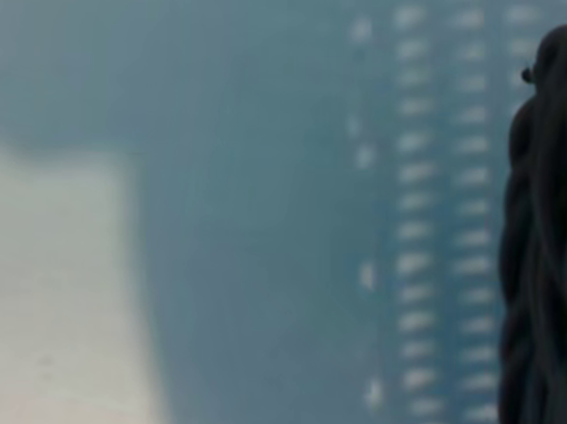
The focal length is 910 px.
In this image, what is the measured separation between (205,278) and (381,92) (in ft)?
0.167

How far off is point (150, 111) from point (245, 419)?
6.7 centimetres

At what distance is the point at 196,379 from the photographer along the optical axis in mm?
185

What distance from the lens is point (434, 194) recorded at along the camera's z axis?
0.626ft

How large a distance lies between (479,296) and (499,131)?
3.6 centimetres

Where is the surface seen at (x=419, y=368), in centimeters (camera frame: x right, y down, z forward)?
(2.9, 3.3, 20.0)

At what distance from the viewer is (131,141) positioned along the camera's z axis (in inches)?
6.66

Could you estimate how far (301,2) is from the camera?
0.565 feet

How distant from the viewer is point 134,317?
178 mm

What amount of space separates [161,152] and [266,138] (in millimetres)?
21

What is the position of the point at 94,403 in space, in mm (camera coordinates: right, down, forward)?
(-36, 37, 180)

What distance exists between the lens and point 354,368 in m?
0.195

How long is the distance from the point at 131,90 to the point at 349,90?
4.3 cm

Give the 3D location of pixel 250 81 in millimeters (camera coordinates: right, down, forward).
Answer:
(-6, -25, 173)

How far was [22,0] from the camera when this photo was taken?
0.516ft

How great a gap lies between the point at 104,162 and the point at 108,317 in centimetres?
3.0

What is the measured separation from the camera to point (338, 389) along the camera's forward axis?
0.195 m

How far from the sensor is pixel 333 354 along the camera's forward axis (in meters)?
0.193
